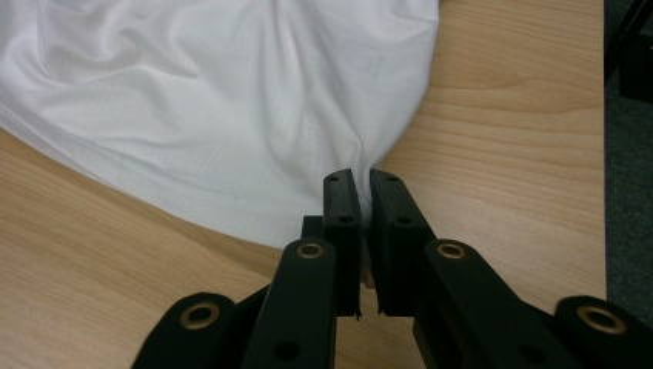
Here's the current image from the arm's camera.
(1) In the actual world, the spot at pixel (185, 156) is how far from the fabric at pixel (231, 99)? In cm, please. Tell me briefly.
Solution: Best guess: 3.6 cm.
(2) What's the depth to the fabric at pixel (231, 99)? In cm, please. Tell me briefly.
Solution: Roughly 16.6 cm from the viewpoint.
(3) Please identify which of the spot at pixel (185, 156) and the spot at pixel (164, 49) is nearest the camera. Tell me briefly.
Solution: The spot at pixel (185, 156) is closer.
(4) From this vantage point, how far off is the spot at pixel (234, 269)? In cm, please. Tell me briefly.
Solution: 13.6 cm.
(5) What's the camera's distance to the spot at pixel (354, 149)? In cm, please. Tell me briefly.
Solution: About 13.9 cm from the camera.
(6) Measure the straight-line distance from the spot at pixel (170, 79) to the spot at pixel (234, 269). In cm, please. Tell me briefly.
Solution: 10.7 cm
